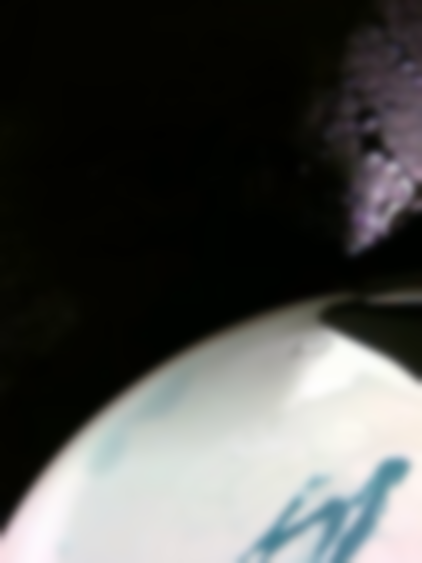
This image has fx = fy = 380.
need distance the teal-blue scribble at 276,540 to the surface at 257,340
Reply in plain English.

About 0.066 m apart.

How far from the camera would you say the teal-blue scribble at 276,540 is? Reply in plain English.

It's roughly 0.111 m from the lens.

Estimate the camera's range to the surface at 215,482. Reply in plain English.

It's roughly 0.102 m from the lens.

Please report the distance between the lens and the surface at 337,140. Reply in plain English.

0.093 m from the camera.

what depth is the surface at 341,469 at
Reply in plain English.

That's 0.111 m.

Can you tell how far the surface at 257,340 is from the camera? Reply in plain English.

About 0.097 m from the camera.

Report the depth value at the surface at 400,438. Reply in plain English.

Maybe 0.113 m.

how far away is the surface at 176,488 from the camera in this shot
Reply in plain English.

Approximately 0.100 m.

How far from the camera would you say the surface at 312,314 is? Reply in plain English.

It's about 0.098 m away.

